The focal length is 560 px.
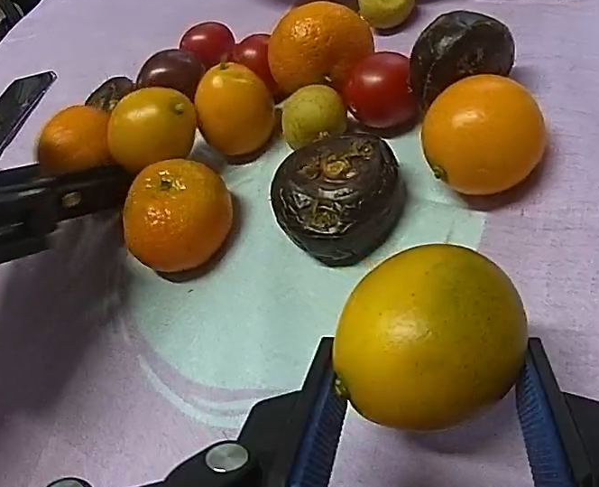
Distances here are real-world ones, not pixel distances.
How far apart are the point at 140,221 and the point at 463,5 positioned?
0.176 meters

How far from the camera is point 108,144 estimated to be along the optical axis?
224 millimetres

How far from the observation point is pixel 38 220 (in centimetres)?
17.0

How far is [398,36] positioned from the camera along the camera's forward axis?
24.4 cm

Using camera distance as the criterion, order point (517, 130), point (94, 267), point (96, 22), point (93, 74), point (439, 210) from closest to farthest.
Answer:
1. point (517, 130)
2. point (439, 210)
3. point (94, 267)
4. point (93, 74)
5. point (96, 22)

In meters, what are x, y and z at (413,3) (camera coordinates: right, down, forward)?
(0.050, -0.112, 0.239)

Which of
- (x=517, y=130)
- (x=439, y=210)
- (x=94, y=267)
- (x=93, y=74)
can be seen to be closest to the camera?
(x=517, y=130)

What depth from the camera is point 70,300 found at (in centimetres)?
23.5

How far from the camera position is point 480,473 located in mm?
127

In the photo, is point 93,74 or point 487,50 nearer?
point 487,50

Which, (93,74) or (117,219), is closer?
(117,219)

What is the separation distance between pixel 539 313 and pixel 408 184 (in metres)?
0.069

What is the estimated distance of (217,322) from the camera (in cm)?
19.2

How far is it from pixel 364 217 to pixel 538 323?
0.203 ft

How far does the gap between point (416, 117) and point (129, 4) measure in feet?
1.045

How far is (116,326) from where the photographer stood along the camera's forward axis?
0.697ft

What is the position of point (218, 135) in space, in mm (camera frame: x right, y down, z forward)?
(-34, -44, 227)

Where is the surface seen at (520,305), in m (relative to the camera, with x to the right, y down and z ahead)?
(0.043, 0.013, 0.103)

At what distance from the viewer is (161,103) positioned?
0.211 m

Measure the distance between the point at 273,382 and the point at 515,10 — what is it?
7.47 inches

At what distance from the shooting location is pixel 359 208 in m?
0.171

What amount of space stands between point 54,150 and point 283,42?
0.110m
